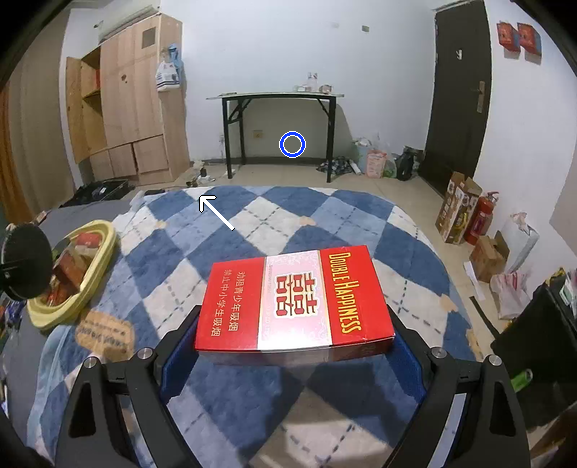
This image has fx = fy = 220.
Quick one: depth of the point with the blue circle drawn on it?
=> 1960 mm
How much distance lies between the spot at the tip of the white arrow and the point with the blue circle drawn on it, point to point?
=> 1766 mm
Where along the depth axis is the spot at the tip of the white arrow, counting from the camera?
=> 430 mm
